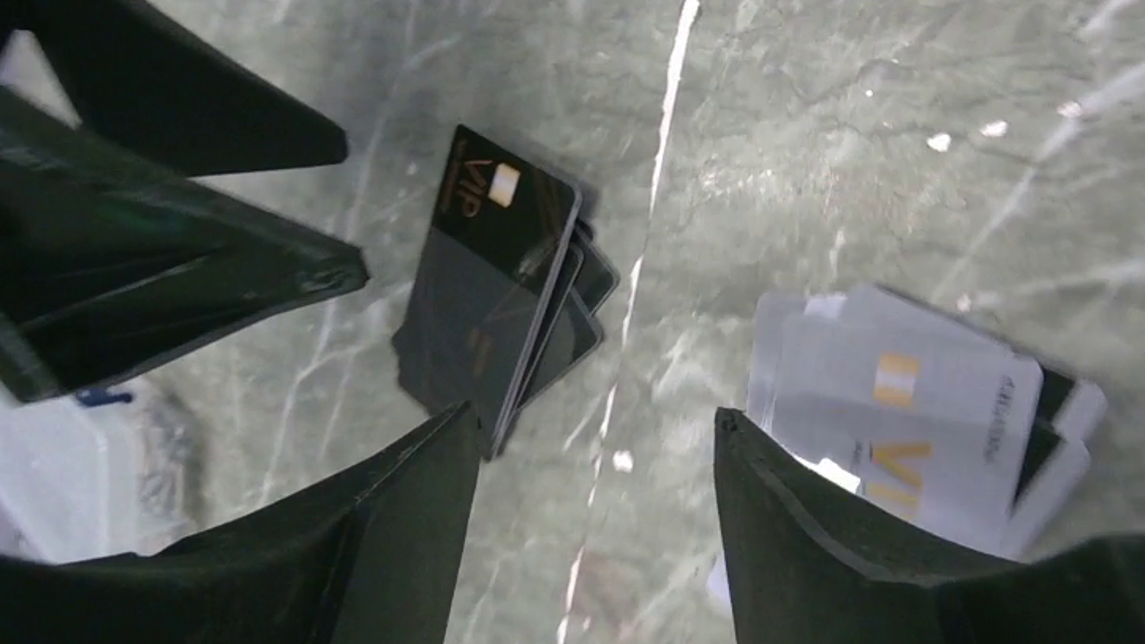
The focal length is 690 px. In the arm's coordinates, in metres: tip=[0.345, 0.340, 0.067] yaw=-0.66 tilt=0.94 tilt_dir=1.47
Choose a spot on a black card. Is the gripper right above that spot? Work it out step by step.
Black card: pixel (506, 206)
Spot straight below the gripper: (706, 384)
Offset right in the image ≈ -0.064 m
Offset up in the image ≈ 0.050 m
Image right, in the arm's axes = (cos(yaw), sin(yaw)) = (cos(-0.66), sin(-0.66)) = (0.790, -0.613)
Image up, in the arm's axes = (-sin(yaw), cos(yaw)) = (0.613, 0.790)
Move = offset right × image right + offset up × image up = -0.064 × (0.790, -0.613) + 0.050 × (0.613, 0.790) = (-0.020, 0.079) m
Target = tip + move = (0.345, 0.340) + (-0.020, 0.079) = (0.325, 0.419) m
Length of the move = √((-0.020)² + 0.079²) = 0.081 m
Lined up (within 0.02 m)? 0.081 ≥ 0.02, so no
